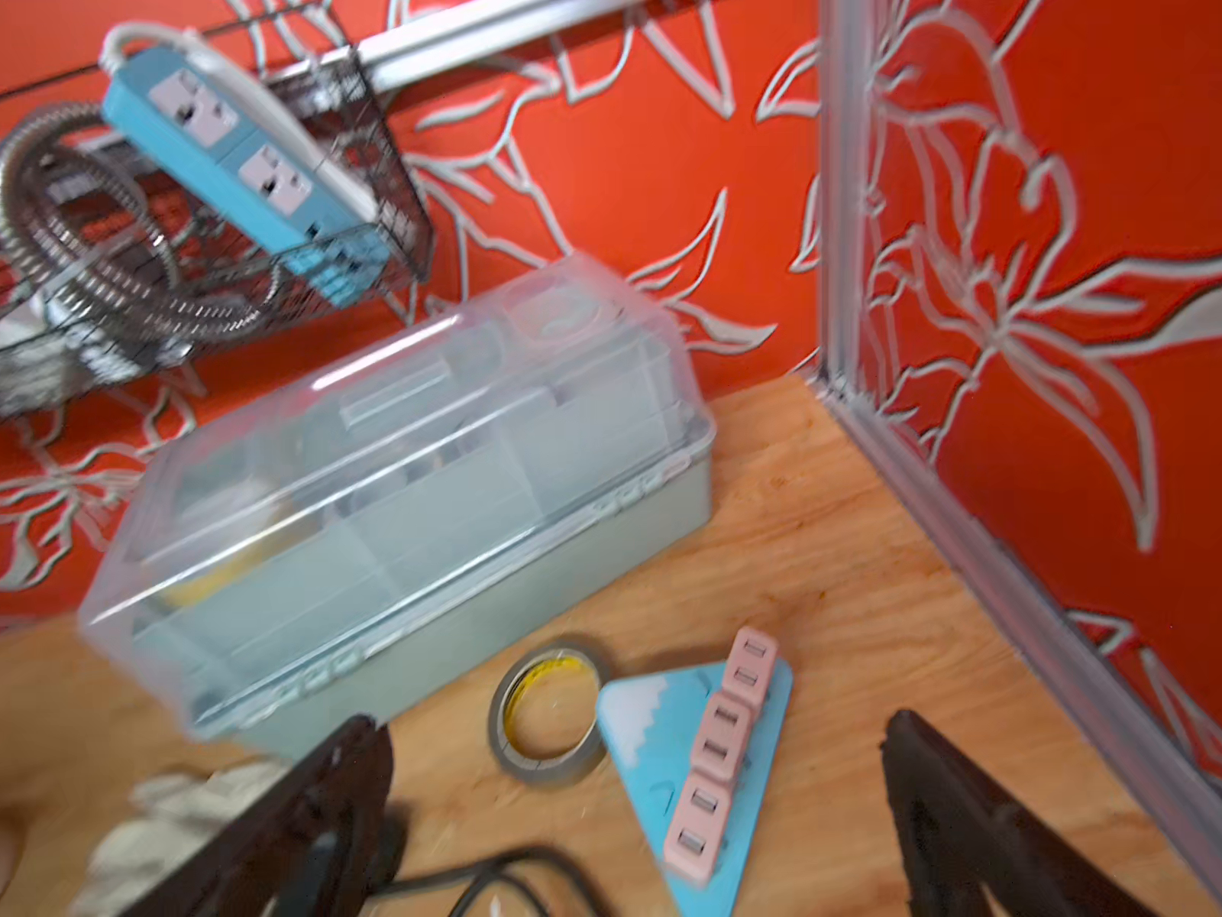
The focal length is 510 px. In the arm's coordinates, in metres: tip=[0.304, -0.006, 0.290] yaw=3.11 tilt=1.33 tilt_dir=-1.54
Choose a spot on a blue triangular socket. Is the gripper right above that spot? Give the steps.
Blue triangular socket: pixel (652, 715)
Going straight down, the gripper lands: below the picture
Error right in the picture: about -0.050 m
Error up in the picture: about 0.108 m
Picture right, in the arm's axes = (cos(yaw), sin(yaw)) = (cos(3.11), sin(3.11)) = (-1.000, 0.032)
Picture up, in the arm's axes = (-sin(yaw), cos(yaw)) = (-0.032, -1.000)
Move = error right * picture right + error up * picture up = -0.050 * (-1.000, 0.032) + 0.108 * (-0.032, -1.000) = (0.047, -0.110) m
Target = tip + move = (0.304, -0.006) + (0.047, -0.110) = (0.351, -0.116) m
Length of the move = sqrt(0.047^2 + (-0.110)^2) = 0.120 m
Lined up (within 0.02 m)? 0.120 >= 0.02, so no
